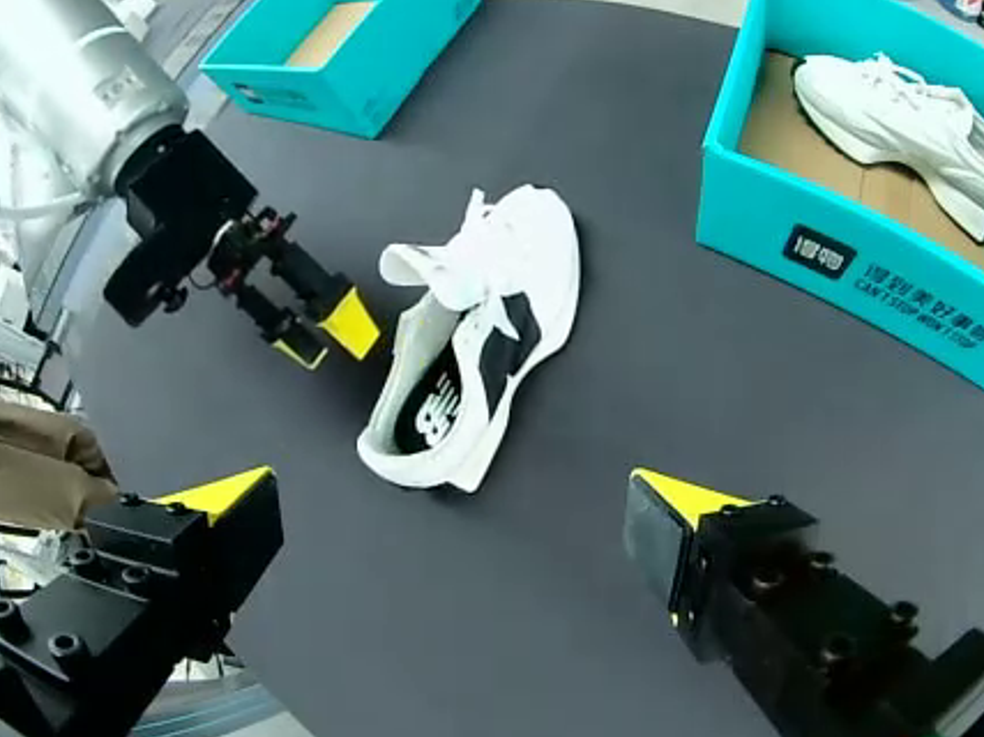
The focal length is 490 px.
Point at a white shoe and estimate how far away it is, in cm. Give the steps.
Position in the image: (498, 309)
Edge pixels: (397, 328), (558, 348)
Apparent span = sqrt((558 - 397)^2 + (348 - 328)^2) = 162 px
Real span ≈ 14.0 cm
Distance = focal length * real span / apparent span = 490 * 14.0 / 162 = 42.3 cm
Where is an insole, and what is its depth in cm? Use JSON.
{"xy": [432, 408], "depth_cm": 40.8}
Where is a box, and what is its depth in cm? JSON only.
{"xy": [858, 240], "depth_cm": 25.3}
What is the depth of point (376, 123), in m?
0.61
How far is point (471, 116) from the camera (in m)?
0.57
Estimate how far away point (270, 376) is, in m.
0.55
